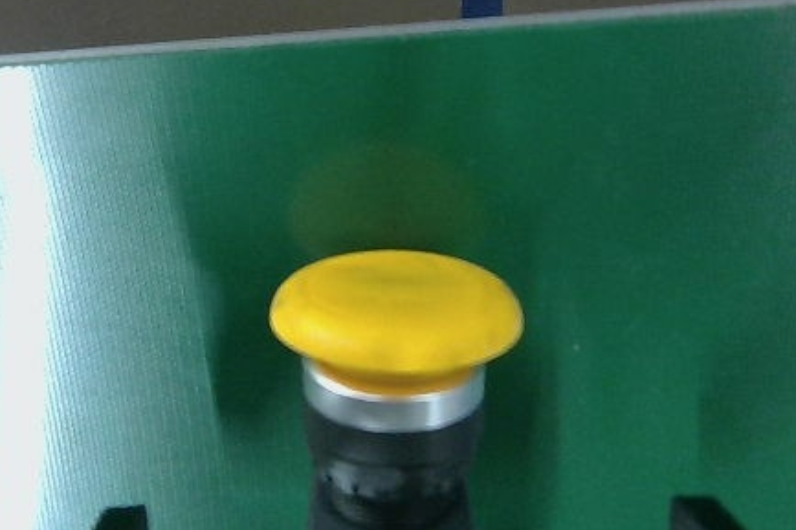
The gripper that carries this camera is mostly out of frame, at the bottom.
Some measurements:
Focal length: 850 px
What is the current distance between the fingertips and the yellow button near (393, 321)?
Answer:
4.9cm
